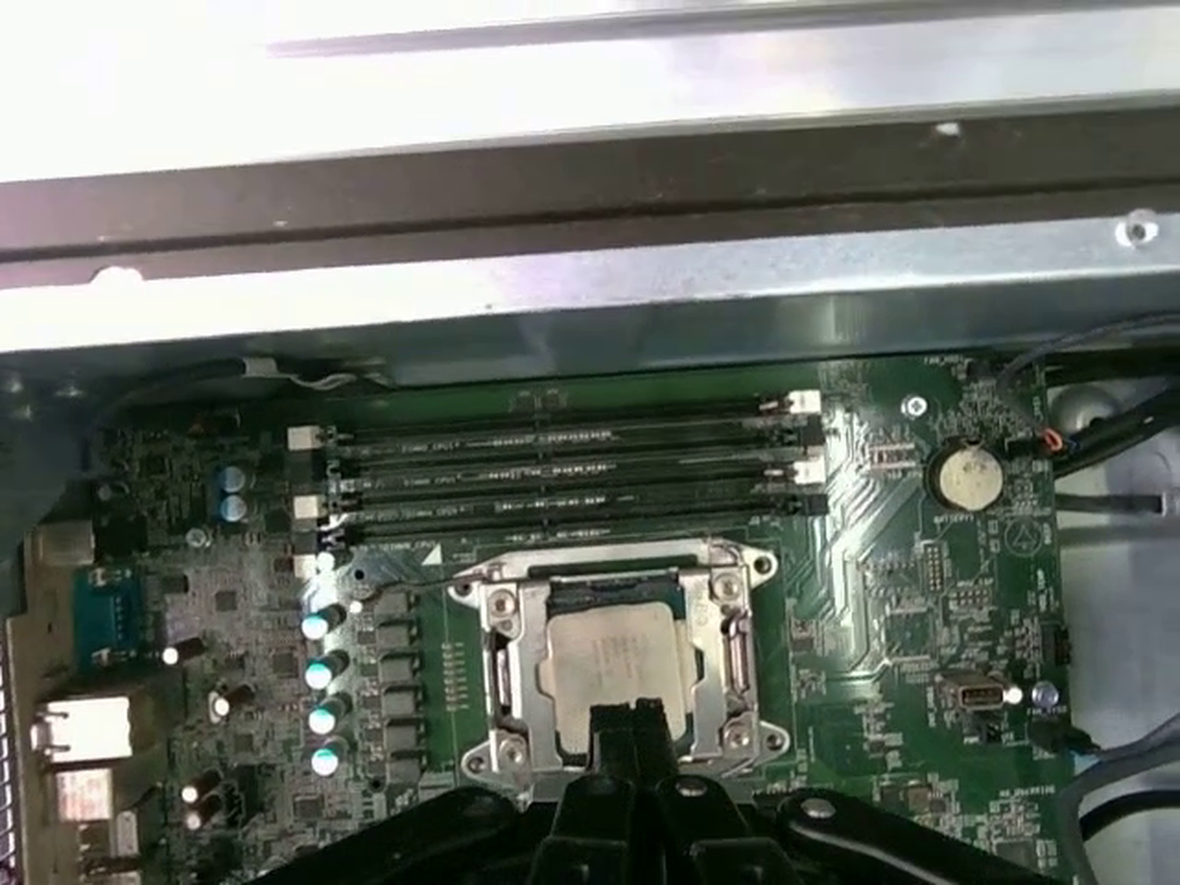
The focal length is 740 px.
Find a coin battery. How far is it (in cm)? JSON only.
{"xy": [963, 474], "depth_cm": 22.6}
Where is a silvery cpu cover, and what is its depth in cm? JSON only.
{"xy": [500, 649], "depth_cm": 22.4}
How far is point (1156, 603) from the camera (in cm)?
24.6
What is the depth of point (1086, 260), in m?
0.08
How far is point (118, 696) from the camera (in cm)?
20.0
